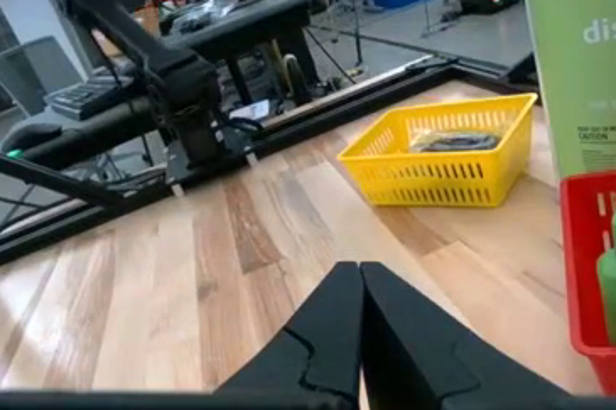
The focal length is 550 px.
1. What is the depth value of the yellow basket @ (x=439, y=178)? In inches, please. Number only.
17.9
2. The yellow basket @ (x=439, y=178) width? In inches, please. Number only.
6.2
